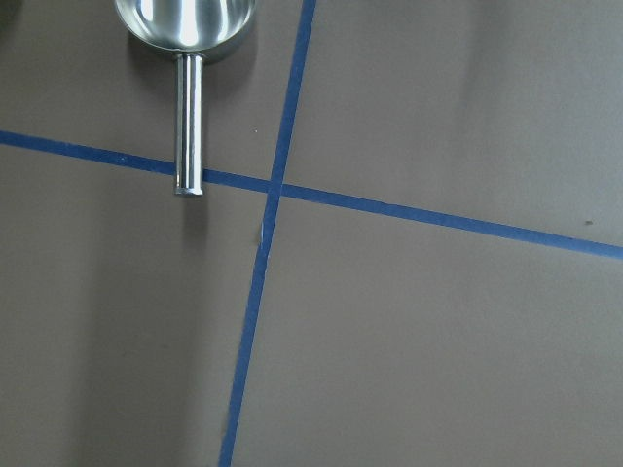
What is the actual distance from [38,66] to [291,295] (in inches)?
10.16

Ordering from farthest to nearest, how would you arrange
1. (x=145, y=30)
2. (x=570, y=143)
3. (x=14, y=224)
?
(x=570, y=143), (x=14, y=224), (x=145, y=30)

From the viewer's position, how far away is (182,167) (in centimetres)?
29.3

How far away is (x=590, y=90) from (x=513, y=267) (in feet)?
0.51

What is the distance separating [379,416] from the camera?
36.6cm

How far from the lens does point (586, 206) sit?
14.53 inches

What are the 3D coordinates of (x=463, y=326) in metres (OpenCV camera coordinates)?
(0.123, 0.077, 0.367)

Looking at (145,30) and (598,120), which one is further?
(598,120)

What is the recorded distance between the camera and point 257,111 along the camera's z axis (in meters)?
0.35

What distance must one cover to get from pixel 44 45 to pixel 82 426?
29.4cm

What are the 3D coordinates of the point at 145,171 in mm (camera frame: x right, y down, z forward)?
(-128, -46, 345)

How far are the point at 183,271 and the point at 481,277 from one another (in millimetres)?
238

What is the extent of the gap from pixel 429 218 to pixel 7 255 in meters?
0.33

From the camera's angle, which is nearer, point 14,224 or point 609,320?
point 14,224

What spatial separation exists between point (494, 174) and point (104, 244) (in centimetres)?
31.1

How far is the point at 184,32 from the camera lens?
12.70 inches

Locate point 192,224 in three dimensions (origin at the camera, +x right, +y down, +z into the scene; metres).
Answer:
(-0.093, -0.006, 0.349)

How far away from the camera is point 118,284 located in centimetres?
34.8

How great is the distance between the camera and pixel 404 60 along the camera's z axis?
1.162 ft

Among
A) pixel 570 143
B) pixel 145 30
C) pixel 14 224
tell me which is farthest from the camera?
pixel 570 143

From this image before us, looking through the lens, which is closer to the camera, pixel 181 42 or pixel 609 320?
pixel 181 42

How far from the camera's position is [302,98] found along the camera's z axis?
13.80 inches

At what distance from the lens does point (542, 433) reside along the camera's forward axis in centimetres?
37.5
